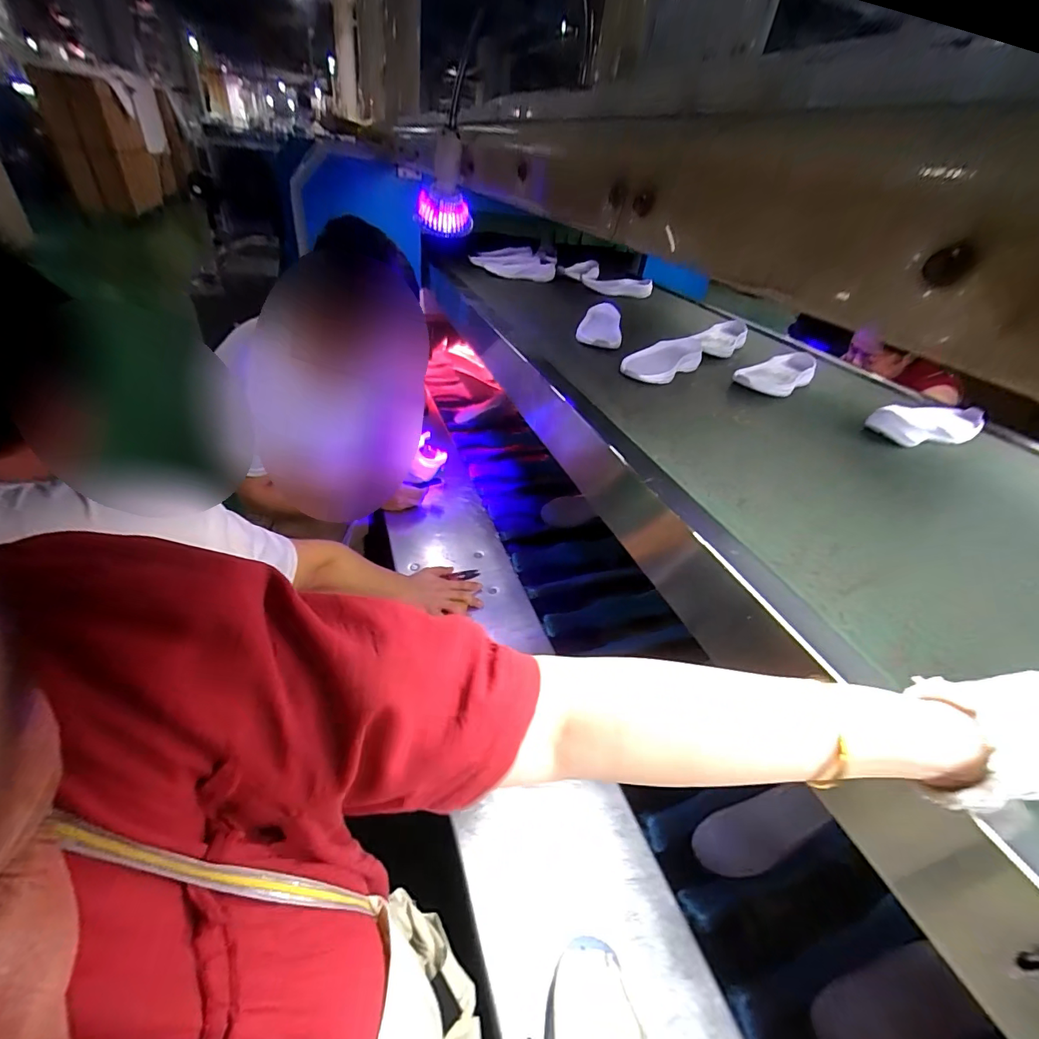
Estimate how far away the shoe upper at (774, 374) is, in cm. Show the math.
Opposite edges: (739, 385), (814, 358)
Actual size parallel to the image plane: about 15.2 cm
Size in the image = sqrt((814 - 739)^2 + (385 - 358)^2) = 80 px
Focal length: about 460 px
Distance = focal length * actual size / size in the image = 460 * 15.2 / 80 = 87.4 cm
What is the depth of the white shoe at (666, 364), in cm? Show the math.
Opposite edges: (623, 375), (700, 342)
Actual size parallel to the image plane: about 15.5 cm
Size in the image = sqrt((700 - 623)^2 + (375 - 342)^2) = 84 px
Distance = focal length * actual size / size in the image = 460 * 15.5 / 84 = 84.9 cm
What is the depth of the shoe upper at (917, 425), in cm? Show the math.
Opposite edges: (863, 425), (983, 429)
Actual size parallel to the image plane: about 19.6 cm
Size in the image = sqrt((983 - 863)^2 + (429 - 425)^2) = 120 px
Distance = focal length * actual size / size in the image = 460 * 19.6 / 120 = 75.1 cm
